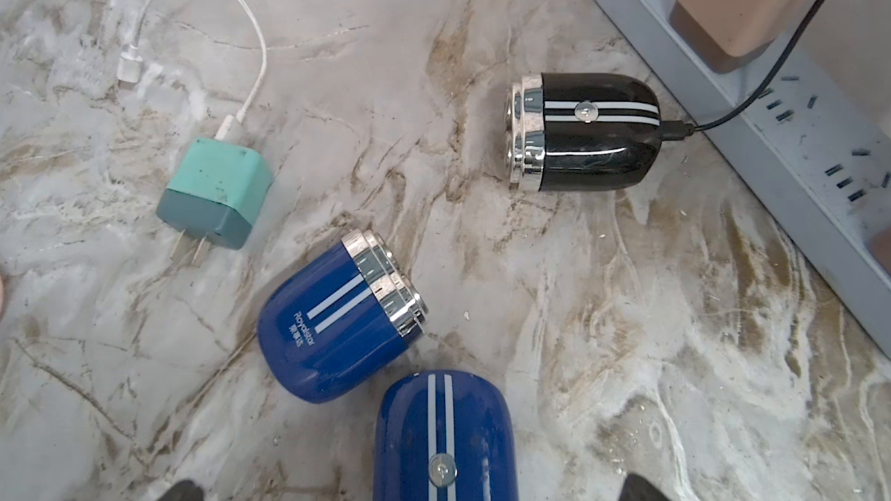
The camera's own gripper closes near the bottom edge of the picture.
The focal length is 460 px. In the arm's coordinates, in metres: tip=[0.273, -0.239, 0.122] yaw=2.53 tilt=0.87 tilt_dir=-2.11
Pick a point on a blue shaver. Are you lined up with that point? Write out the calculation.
Blue shaver: pixel (444, 438)
Going straight down, the gripper lands at: (429, 476)
Offset right in the picture ~ 0.005 m
Offset up in the picture ~ 0.012 m
Picture right, in the arm's axes = (cos(yaw), sin(yaw)) = (cos(2.53), sin(2.53)) = (-0.819, 0.574)
Picture up, in the arm's axes = (-sin(yaw), cos(yaw)) = (-0.574, -0.819)
Move = offset right * picture right + offset up * picture up = 0.005 * (-0.819, 0.574) + 0.012 * (-0.574, -0.819) = (-0.011, -0.007) m
Goal = tip + move = (0.273, -0.239) + (-0.011, -0.007) = (0.262, -0.246) m
Distance to move = sqrt((-0.011)**2 + (-0.007)**2) = 0.013 m
Lined up (within 0.02 m)? 0.013 < 0.02, so yes
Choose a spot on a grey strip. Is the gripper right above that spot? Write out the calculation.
Grey strip: pixel (810, 157)
Going straight down, the gripper lands at: (429, 476)
Offset right in the picture ~ 0.168 m
Offset up in the picture ~ 0.116 m
Picture right, in the arm's axes = (cos(yaw), sin(yaw)) = (cos(2.53), sin(2.53)) = (-0.819, 0.574)
Picture up, in the arm's axes = (-sin(yaw), cos(yaw)) = (-0.574, -0.819)
Move = offset right * picture right + offset up * picture up = 0.168 * (-0.819, 0.574) + 0.116 * (-0.574, -0.819) = (-0.204, 0.001) m
Goal = tip + move = (0.273, -0.239) + (-0.204, 0.001) = (0.069, -0.238) m
Distance to move = sqrt((-0.204)**2 + 0.001**2) = 0.204 m
Lined up (within 0.02 m)? 0.204 >= 0.02, so no
